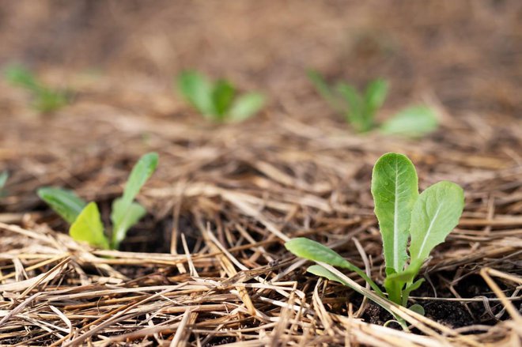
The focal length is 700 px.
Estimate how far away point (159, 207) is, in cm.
48.0
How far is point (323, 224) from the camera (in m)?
0.443
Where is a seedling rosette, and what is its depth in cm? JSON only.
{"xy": [397, 229], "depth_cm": 37.6}
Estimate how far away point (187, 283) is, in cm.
37.9
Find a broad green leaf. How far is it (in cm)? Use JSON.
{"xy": [394, 205], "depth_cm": 37.9}
